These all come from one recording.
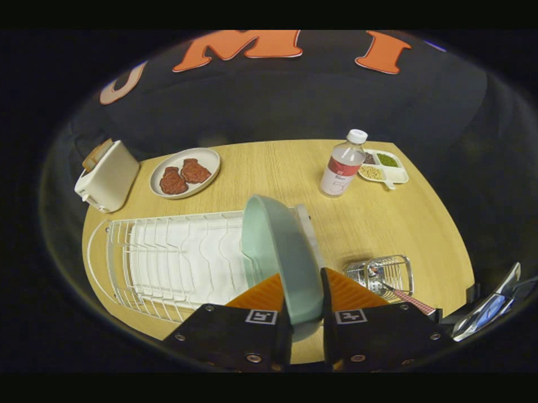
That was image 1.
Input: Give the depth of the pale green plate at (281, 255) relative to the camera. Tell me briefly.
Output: 4.0 in.
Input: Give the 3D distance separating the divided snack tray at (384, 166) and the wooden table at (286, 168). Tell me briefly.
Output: I'd say 10.4 in.
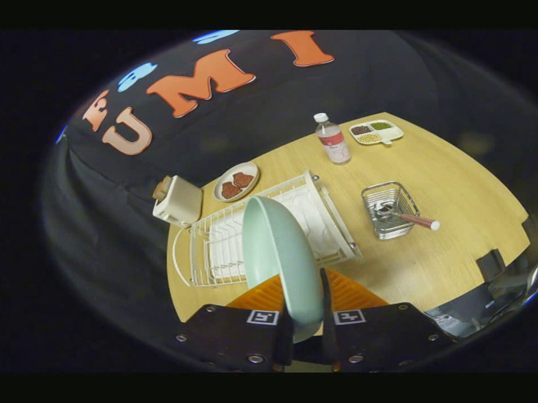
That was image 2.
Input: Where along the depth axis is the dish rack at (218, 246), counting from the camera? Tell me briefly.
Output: Roughly 20.8 in.
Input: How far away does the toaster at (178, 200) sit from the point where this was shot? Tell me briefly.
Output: 24.2 in.
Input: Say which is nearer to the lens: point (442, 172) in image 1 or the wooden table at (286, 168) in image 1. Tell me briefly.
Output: Looks like the wooden table at (286, 168) in image 1.
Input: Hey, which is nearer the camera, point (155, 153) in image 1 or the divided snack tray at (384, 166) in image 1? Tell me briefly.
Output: The closer one is the divided snack tray at (384, 166) in image 1.
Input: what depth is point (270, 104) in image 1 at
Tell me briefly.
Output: 18.2 in, roughly.
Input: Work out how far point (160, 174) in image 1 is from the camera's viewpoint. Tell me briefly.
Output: The camera is 17.4 in from point (160, 174) in image 1.
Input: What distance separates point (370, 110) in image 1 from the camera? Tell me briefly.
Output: 17.6 in, roughly.
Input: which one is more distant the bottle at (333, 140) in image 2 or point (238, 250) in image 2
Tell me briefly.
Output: Point (238, 250) in image 2 is more distant.
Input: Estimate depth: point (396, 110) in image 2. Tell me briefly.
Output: I'd say 21.2 in.
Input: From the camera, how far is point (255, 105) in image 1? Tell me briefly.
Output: Around 18.3 in.
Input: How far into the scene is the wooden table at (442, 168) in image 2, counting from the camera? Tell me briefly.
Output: Maybe 11.8 in.
